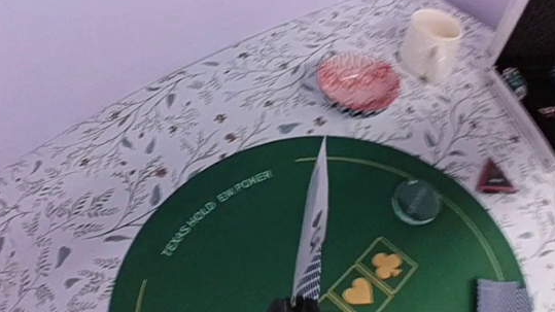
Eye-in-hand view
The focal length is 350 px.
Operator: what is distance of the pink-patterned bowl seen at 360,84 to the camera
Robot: The camera sees the pink-patterned bowl seen at 360,84 at a depth of 20.6 in.
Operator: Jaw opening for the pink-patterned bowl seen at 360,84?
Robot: To fit around the pink-patterned bowl seen at 360,84, the fingers should spread 4.5 in.
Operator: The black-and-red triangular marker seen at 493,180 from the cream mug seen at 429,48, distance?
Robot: A string stretched from the black-and-red triangular marker seen at 493,180 to the cream mug seen at 429,48 would measure 8.9 in.
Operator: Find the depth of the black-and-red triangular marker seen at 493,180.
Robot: The range from the camera to the black-and-red triangular marker seen at 493,180 is 16.6 in.
